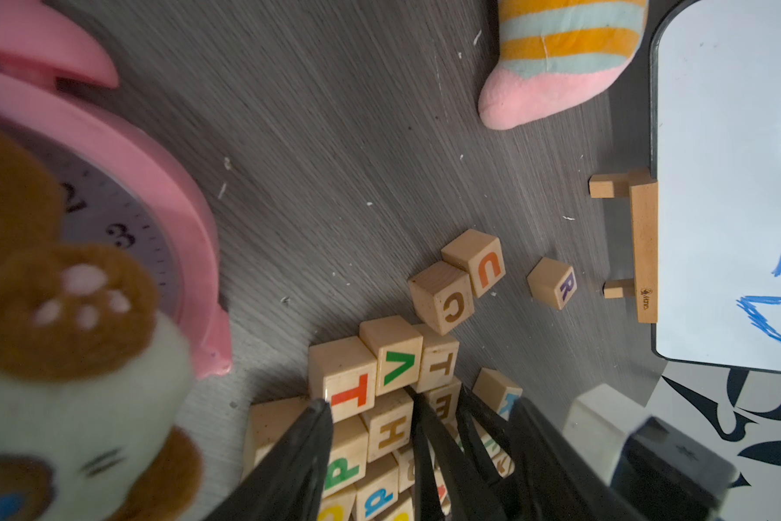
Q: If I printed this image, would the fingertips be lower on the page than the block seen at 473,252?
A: Yes.
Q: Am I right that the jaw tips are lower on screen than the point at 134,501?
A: No.
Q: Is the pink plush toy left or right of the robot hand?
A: Right.
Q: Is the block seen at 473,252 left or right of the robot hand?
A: Right.
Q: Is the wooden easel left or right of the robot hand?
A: Right.
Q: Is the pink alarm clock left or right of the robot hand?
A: Left.
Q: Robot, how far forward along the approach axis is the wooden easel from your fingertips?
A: 18.9 cm.
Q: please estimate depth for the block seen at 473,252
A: 18.7 cm.
